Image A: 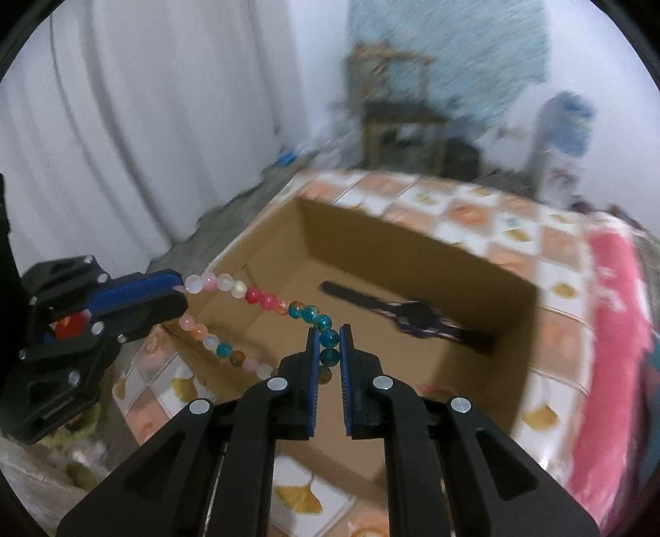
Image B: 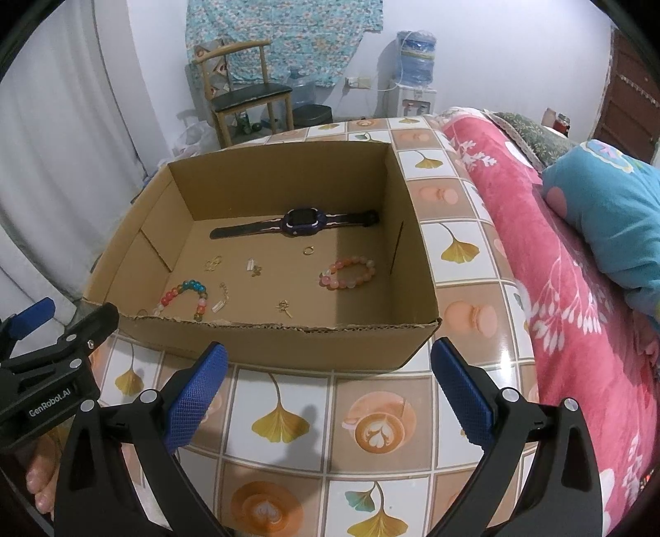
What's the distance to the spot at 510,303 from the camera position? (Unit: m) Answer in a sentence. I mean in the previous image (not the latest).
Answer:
From the lens, the spot at 510,303 is about 0.203 m away.
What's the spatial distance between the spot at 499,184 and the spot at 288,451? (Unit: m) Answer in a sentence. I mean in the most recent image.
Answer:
The direct distance between the spot at 499,184 and the spot at 288,451 works out to 0.491 m.
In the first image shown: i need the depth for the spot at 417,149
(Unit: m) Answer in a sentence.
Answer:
Along the camera's viewing axis, the spot at 417,149 is 1.503 m out.
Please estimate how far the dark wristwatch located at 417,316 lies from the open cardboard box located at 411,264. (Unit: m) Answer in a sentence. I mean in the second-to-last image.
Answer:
The Euclidean distance from the dark wristwatch located at 417,316 to the open cardboard box located at 411,264 measures 0.066 m.
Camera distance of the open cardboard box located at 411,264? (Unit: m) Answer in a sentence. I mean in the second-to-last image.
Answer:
Measured from the camera, the open cardboard box located at 411,264 is 0.259 m away.
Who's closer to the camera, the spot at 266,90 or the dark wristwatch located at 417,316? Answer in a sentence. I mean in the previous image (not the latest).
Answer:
Looking at the spot at 266,90 and the dark wristwatch located at 417,316, the camera sits closer to the dark wristwatch located at 417,316.
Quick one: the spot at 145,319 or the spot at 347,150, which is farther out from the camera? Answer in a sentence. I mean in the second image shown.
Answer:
Checking the spot at 347,150 against the spot at 145,319, the farther from the camera turns out to be the spot at 347,150.
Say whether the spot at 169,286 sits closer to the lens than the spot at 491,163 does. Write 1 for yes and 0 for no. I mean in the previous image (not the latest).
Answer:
1
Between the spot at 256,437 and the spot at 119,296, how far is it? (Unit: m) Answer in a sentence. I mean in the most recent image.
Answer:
The segment joining the spot at 119,296 and the spot at 256,437 has a length of 0.208 m.
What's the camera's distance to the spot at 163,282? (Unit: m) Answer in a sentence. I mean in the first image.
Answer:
Seen from the camera, the spot at 163,282 lies at a depth of 0.116 m.
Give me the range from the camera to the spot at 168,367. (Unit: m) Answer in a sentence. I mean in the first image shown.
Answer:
From the lens, the spot at 168,367 is about 0.288 m away.
